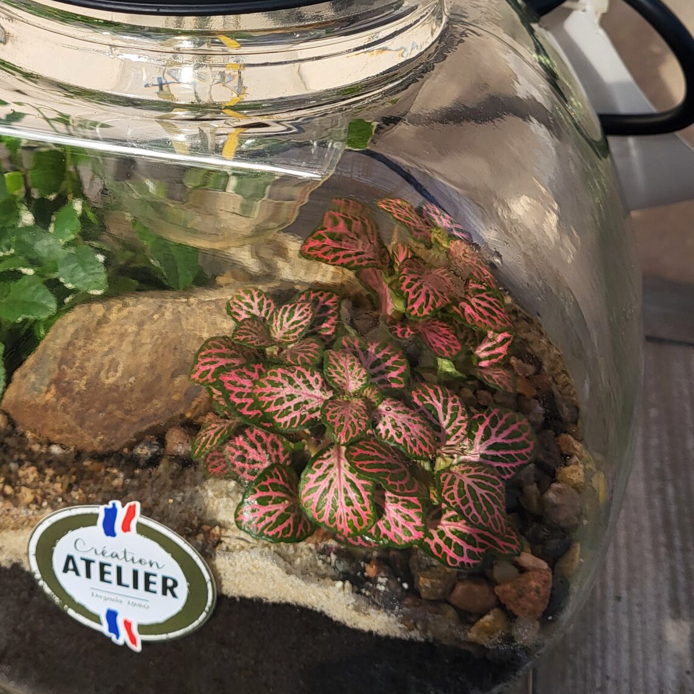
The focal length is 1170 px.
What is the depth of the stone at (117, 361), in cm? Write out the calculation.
Edge pixels: (2, 398), (207, 398)
True span ≈ 5.7 cm
Apparent span = 207 − 2 = 205 px
Distance from the camera = focal length × true span ÷ apparent span = 1170 × 5.7 ÷ 205 = 32.5 cm
